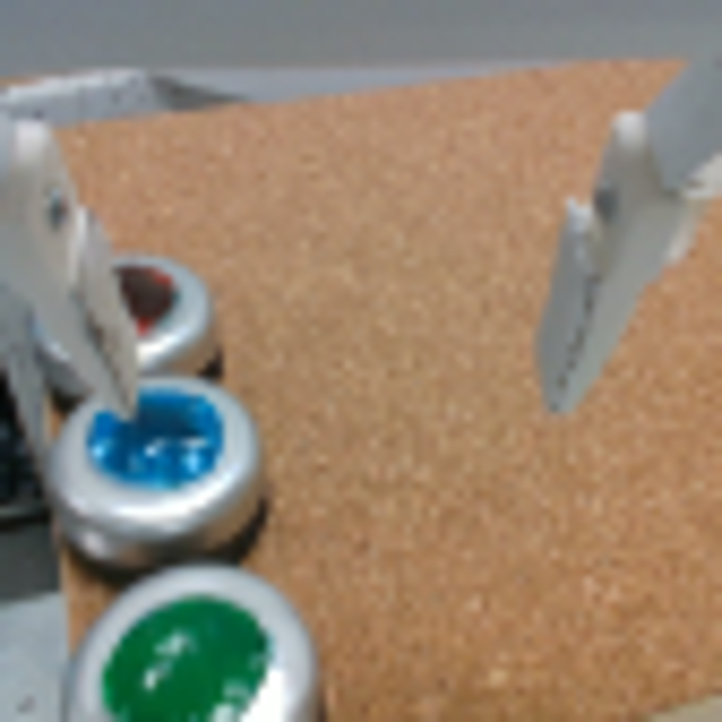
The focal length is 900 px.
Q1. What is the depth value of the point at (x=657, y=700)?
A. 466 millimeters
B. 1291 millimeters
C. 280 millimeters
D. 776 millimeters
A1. C

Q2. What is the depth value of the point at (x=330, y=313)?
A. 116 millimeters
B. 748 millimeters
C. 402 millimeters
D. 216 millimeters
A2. C

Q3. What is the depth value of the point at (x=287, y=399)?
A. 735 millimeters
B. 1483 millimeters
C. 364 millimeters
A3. C

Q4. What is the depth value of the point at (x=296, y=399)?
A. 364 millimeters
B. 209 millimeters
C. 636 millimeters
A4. A

